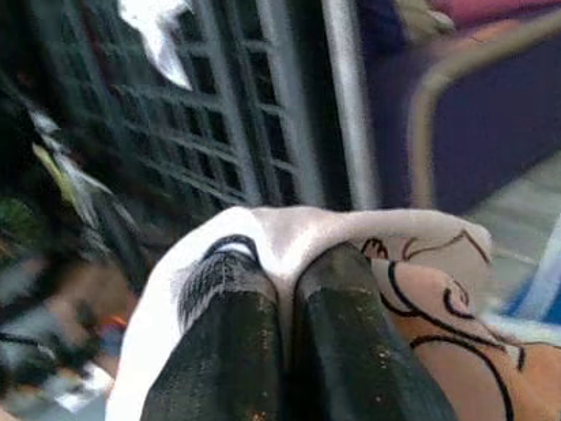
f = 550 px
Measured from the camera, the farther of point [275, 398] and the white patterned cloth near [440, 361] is the white patterned cloth near [440, 361].
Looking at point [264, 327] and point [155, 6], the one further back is point [155, 6].
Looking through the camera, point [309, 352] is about 7.0 centimetres away.
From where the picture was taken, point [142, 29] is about 124.9 centimetres away.
